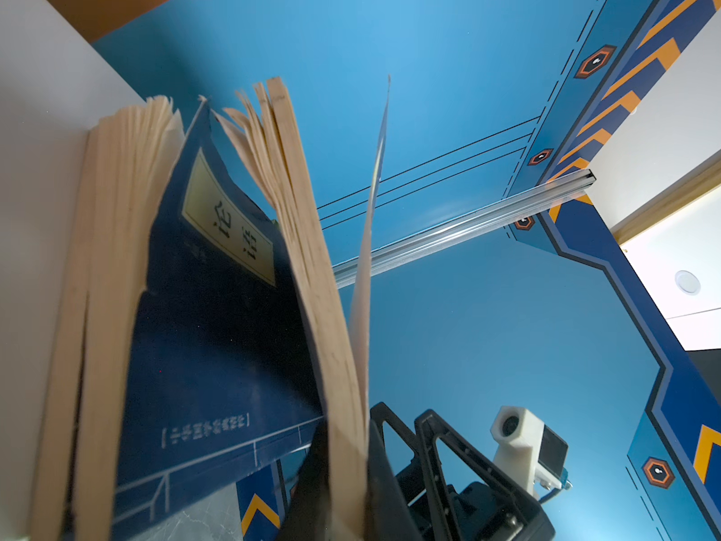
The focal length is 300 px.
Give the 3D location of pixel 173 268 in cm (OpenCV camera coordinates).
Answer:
(-6.5, -0.1, 10.1)

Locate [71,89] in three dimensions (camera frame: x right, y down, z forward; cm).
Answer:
(-11.4, -6.7, 11.2)

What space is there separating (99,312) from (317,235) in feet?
0.22

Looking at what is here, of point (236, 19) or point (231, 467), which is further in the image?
point (236, 19)

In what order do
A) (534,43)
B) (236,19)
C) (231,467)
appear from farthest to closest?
(534,43) → (236,19) → (231,467)

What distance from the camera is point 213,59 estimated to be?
0.25 metres

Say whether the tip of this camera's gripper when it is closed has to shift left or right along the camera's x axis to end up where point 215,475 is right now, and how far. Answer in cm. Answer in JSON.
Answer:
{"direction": "left", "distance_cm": 4.5}

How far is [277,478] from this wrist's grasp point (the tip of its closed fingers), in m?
0.73

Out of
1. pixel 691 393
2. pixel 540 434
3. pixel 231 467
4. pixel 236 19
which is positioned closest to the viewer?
pixel 231 467

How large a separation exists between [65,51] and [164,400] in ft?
0.44

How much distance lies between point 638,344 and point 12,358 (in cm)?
84.9

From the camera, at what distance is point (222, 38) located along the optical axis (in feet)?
0.80

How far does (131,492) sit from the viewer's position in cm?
7.3

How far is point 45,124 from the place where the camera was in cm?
9.8

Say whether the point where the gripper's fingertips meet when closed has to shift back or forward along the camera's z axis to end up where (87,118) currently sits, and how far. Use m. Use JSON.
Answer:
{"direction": "forward", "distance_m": 0.021}

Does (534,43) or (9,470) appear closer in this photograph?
(9,470)

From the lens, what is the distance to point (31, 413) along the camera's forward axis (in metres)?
0.07

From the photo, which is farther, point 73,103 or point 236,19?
point 236,19

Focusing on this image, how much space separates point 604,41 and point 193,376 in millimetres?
543

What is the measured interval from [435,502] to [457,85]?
0.39 m

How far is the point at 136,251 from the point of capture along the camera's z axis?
89mm

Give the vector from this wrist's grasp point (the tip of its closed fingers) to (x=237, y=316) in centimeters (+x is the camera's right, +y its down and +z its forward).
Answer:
(-5.2, -3.0, 4.3)

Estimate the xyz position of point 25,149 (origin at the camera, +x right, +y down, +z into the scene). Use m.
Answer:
(-0.106, -0.036, 0.090)

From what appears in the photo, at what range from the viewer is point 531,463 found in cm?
24.3

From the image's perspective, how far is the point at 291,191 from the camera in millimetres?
90

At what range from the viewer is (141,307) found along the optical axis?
86 millimetres

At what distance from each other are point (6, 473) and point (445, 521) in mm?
193
